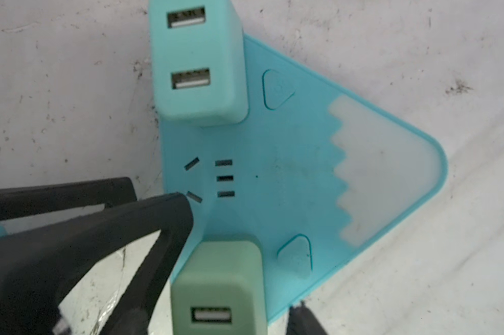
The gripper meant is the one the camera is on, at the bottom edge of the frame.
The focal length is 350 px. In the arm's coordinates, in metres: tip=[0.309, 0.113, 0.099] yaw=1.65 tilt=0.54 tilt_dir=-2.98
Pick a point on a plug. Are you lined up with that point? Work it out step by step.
Plug: at (197, 30)
Where the gripper would land: (212, 303)
Gap right in the image ≈ -0.005 m
Gap up in the image ≈ 0.081 m
Image right, in the arm's axes = (cos(yaw), sin(yaw)) = (cos(1.65), sin(1.65)) = (-0.079, 0.997)
Image up, in the arm's axes = (-sin(yaw), cos(yaw)) = (-0.997, -0.079)
Move = gap right × image right + gap up × image up = -0.005 × (-0.079, 0.997) + 0.081 × (-0.997, -0.079) = (-0.080, -0.011) m
Goal = tip + move = (0.309, 0.113) + (-0.080, -0.011) = (0.229, 0.102) m
Distance to move = √((-0.080)² + (-0.011)²) = 0.081 m
Lined up (within 0.02 m)? 0.081 ≥ 0.02, so no
